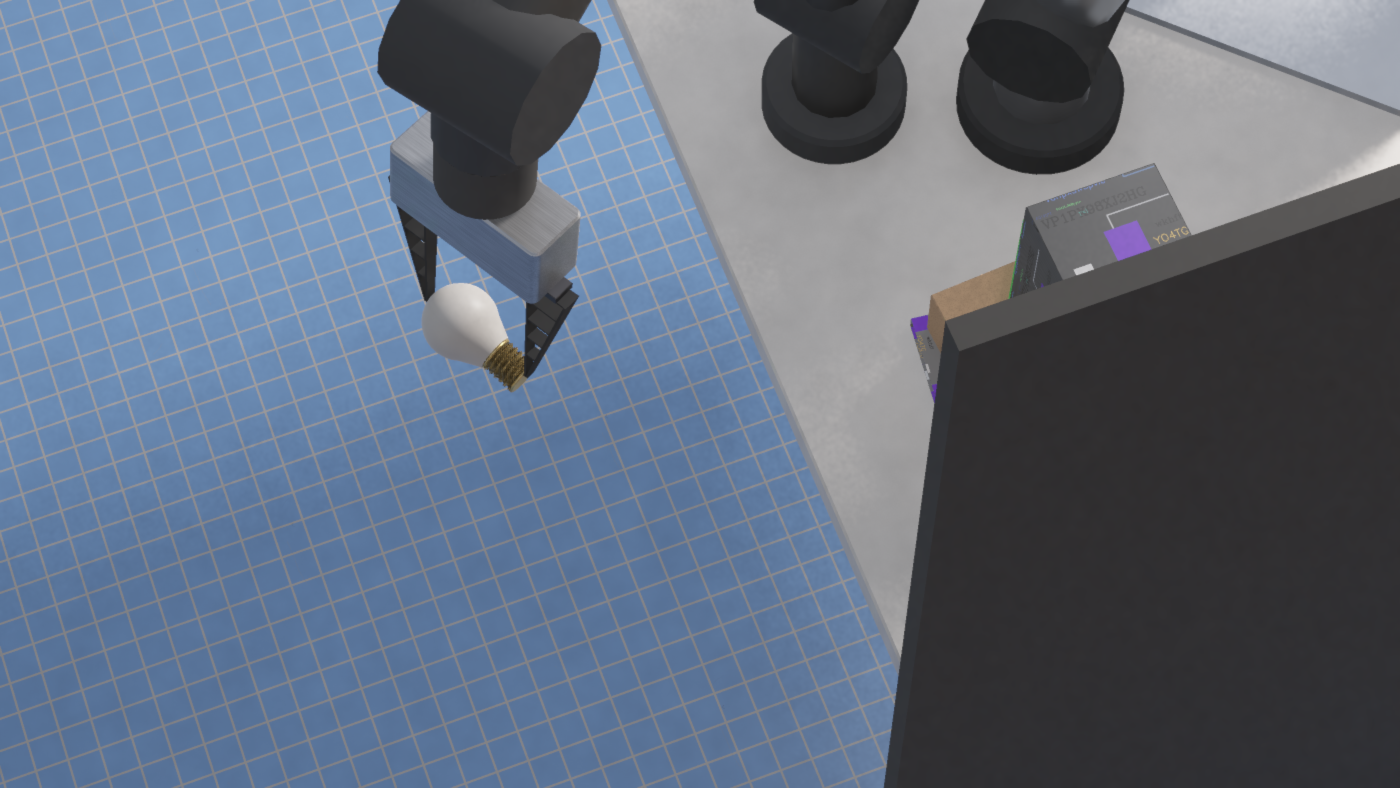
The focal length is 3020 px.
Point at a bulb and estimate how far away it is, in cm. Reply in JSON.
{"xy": [472, 332], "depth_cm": 198.0}
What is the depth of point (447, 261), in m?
3.313
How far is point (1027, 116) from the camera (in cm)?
235.9
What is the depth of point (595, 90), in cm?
340.5
